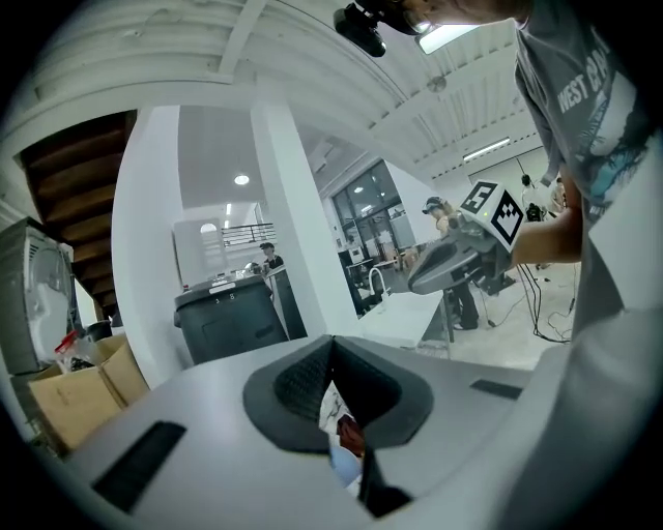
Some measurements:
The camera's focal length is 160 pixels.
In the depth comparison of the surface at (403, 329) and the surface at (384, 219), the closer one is the surface at (403, 329).
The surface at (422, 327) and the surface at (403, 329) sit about 10.2 cm from each other.
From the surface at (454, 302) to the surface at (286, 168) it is 247.5 cm.
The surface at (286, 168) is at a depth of 73.0 cm.
